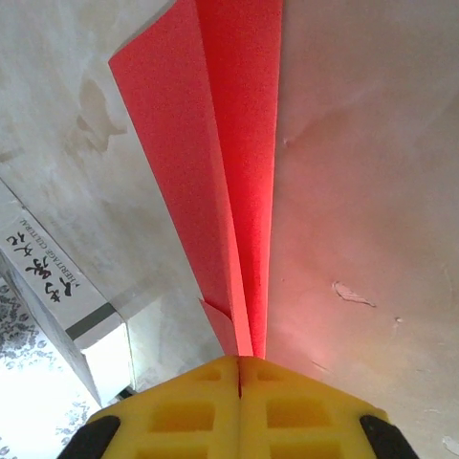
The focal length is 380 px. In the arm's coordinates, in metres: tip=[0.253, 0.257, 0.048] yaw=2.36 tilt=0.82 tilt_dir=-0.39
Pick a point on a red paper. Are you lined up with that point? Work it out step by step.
Red paper: at (195, 78)
Where the gripper would land if it went straight down: (325, 290)
Error right in the image ≈ -0.050 m
Error up in the image ≈ 0.052 m
Image right, in the arm's axes = (cos(yaw), sin(yaw)) = (cos(2.36), sin(2.36)) = (-0.710, 0.704)
Image up, in the arm's axes = (-sin(yaw), cos(yaw)) = (-0.704, -0.710)
Move = error right × image right + error up × image up = -0.050 × (-0.710, 0.704) + 0.052 × (-0.704, -0.710) = (-0.001, -0.072) m
New position = tip + move = (0.253, 0.257) + (-0.001, -0.072) = (0.252, 0.185) m
Distance to move = √((-0.001)² + (-0.072)²) = 0.072 m
Lined up (within 0.02 m)? 0.072 ≥ 0.02, so no
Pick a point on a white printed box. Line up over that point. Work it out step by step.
White printed box: at (83, 325)
Where the gripper would land if it went straight down: (325, 290)
Error right in the image ≈ -0.178 m
Error up in the image ≈ -0.167 m
Image right, in the arm's axes = (cos(yaw), sin(yaw)) = (cos(2.36), sin(2.36)) = (-0.710, 0.704)
Image up, in the arm's axes = (-sin(yaw), cos(yaw)) = (-0.704, -0.710)
Move = error right × image right + error up × image up = -0.178 × (-0.710, 0.704) + (-0.167) × (-0.704, -0.710) = (0.244, -0.007) m
New position = tip + move = (0.253, 0.257) + (0.244, -0.007) = (0.497, 0.250) m
Distance to move = √(0.244² + (-0.007)²) = 0.244 m
Lined up before the move (within 0.02 m)? 0.244 ≥ 0.02, so no
